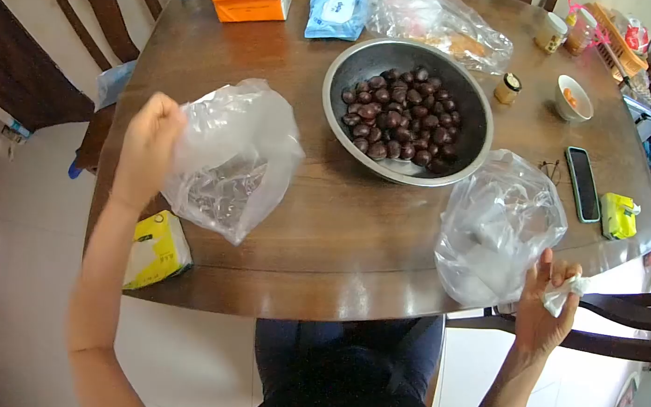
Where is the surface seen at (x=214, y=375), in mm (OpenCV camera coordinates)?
(-419, 704, 938)

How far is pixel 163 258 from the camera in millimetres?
343

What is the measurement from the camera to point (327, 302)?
386 millimetres

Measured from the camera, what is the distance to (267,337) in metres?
0.543

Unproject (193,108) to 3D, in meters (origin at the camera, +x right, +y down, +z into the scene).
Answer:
(-0.127, -0.091, 0.246)

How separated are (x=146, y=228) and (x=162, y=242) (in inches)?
1.50

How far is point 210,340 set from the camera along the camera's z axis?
919 millimetres

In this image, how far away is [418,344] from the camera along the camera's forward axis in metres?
0.520

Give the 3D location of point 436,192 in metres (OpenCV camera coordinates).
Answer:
(0.182, -0.015, 0.444)

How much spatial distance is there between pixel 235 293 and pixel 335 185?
22.1 cm

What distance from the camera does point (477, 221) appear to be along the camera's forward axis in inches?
14.48

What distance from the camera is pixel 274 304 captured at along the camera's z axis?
1.279 ft

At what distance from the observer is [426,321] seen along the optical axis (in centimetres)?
54.0

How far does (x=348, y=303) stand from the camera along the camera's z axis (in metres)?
0.387
